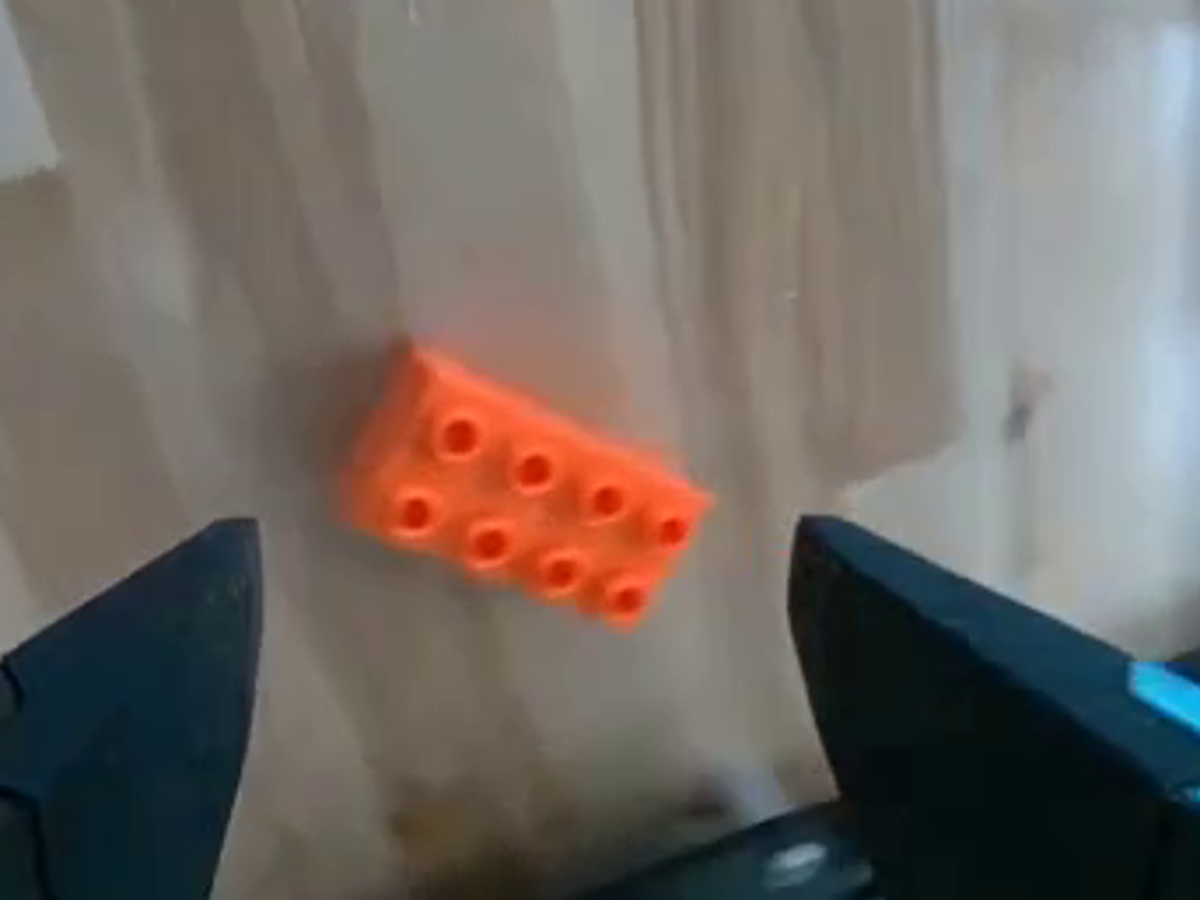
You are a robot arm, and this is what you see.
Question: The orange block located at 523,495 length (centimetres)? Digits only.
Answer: 6.6

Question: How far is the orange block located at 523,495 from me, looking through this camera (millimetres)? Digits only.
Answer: 209

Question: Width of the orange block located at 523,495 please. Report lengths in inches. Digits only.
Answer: 1.3

